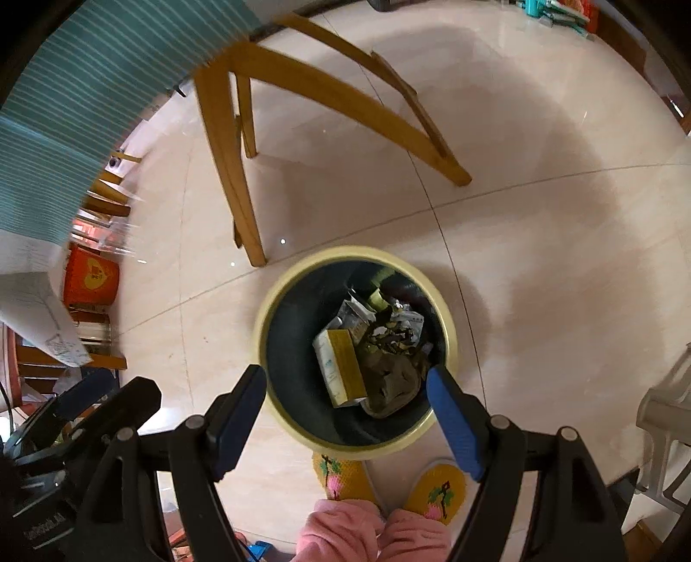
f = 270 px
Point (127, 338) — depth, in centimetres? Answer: 85.5 cm
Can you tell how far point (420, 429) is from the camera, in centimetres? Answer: 23.0 cm
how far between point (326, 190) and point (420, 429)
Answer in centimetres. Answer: 53.6 cm
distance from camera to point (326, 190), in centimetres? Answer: 58.7 cm
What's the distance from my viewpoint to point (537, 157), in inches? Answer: 16.6 in
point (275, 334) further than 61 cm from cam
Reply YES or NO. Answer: NO
